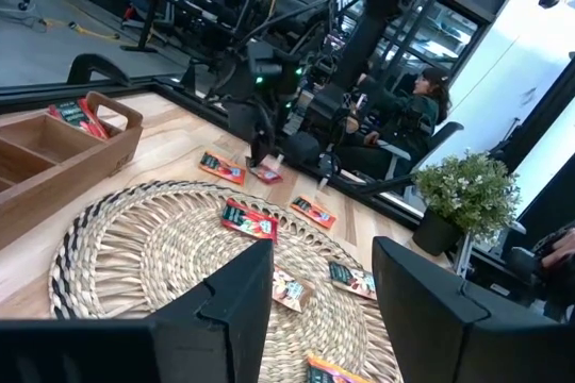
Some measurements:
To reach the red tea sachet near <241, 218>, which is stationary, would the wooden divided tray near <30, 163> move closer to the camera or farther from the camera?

Farther

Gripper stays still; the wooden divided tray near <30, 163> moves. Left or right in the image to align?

Right

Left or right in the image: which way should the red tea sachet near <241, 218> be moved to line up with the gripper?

Right

